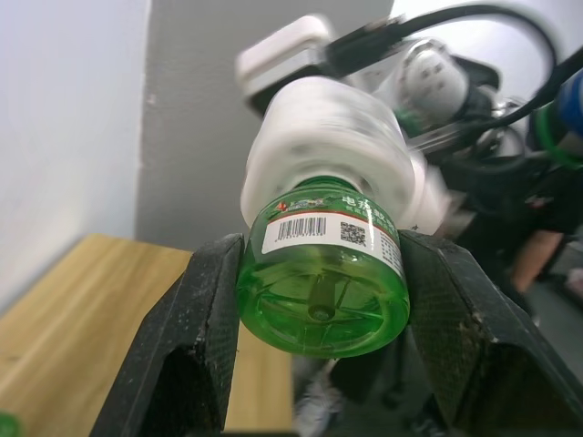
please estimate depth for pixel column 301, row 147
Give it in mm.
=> 101 millimeters.
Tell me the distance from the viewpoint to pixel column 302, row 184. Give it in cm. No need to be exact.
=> 10 centimeters.
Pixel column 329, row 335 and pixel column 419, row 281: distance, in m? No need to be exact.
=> 0.03 meters.
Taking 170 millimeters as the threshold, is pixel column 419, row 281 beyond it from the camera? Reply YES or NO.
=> NO.
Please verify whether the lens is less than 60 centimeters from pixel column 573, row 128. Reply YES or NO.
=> YES.
